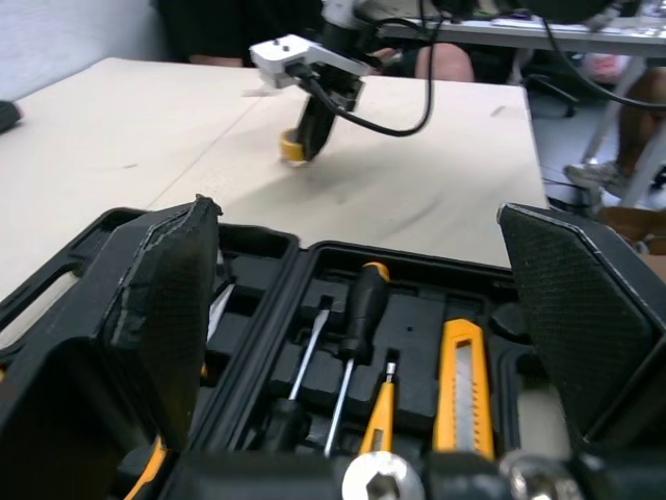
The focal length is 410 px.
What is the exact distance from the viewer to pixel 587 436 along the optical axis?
68 millimetres

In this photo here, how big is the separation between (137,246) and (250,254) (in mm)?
274

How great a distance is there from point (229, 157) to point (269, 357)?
322 mm

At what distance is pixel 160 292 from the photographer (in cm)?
6.3

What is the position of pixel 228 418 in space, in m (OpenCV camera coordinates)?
(-0.055, 0.090, 0.217)

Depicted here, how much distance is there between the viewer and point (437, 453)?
0.053 metres

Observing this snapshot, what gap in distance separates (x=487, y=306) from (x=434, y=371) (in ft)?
0.236

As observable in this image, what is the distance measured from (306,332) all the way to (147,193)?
11.13 inches

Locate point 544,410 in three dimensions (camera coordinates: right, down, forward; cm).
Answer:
(12.0, 9.2, 23.0)

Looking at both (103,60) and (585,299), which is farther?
(103,60)

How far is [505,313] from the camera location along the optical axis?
0.900 feet

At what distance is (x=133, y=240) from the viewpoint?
6.8 cm

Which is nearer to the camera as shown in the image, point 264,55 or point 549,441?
point 549,441

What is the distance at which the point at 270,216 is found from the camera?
0.400 metres

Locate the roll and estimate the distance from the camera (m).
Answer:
(292,147), 0.451 m

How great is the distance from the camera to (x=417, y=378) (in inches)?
9.43

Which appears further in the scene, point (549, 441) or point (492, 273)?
point (492, 273)

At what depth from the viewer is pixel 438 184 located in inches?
17.20
